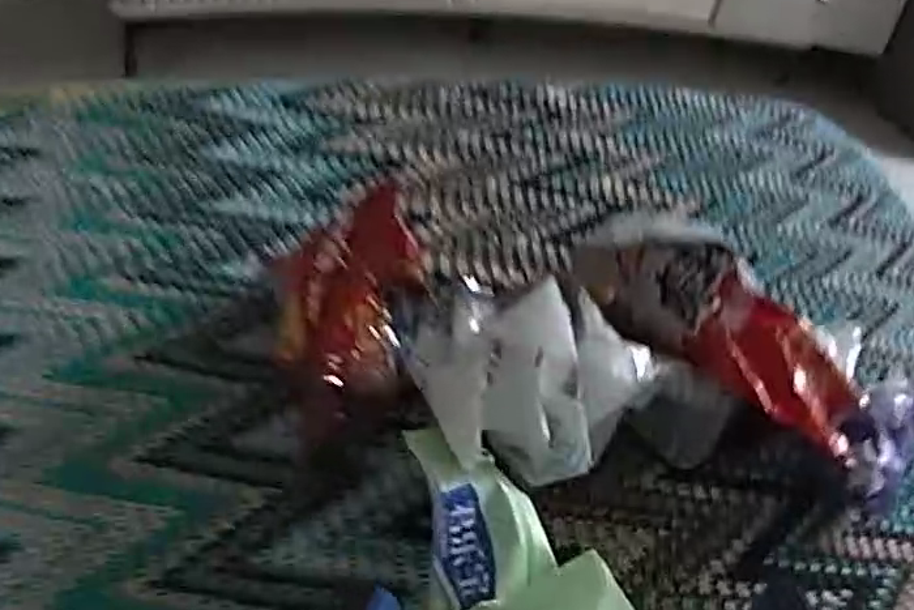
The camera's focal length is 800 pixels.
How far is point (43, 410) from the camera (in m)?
0.215
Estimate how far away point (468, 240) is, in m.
0.322
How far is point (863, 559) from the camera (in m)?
0.259
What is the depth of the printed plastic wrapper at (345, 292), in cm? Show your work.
Real size ≈ 5.4 cm
Endpoints: (320, 229), (388, 398)
Size in the image = √((388 − 320)² + (398 − 229)²) = 182 px
Depth = focal length × real size / size in the image = 800 × 5.4 / 182 = 23.7 cm
